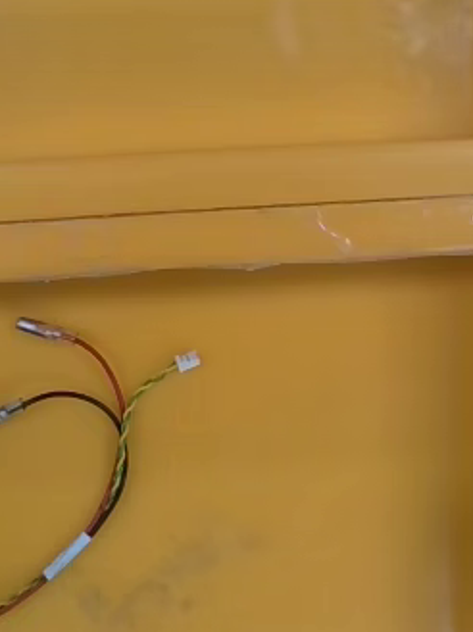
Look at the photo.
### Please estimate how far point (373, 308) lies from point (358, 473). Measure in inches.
Best guess: 2.5 inches.

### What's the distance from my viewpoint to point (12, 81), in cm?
Close to 26.1 centimeters.

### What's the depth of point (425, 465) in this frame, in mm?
296 millimeters.

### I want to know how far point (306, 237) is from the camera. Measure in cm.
Its depth is about 21.3 centimeters.

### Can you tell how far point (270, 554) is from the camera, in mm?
Roughly 296 millimeters from the viewpoint.

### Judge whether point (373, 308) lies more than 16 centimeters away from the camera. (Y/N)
Y

